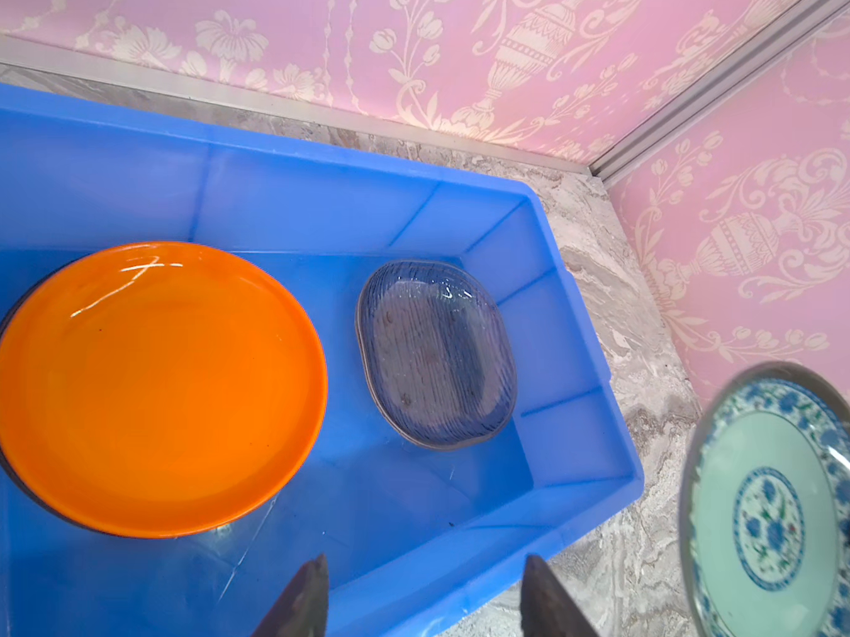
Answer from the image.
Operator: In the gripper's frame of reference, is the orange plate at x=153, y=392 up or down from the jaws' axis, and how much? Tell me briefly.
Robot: Go 3.4 cm down.
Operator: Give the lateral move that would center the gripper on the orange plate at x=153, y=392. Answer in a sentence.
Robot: The lateral shift required before the jaws line up with the orange plate at x=153, y=392 is 13.8 cm to the left.
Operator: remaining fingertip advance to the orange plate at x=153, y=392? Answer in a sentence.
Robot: The axial distance from the jaws to the orange plate at x=153, y=392 is 12.5 cm.
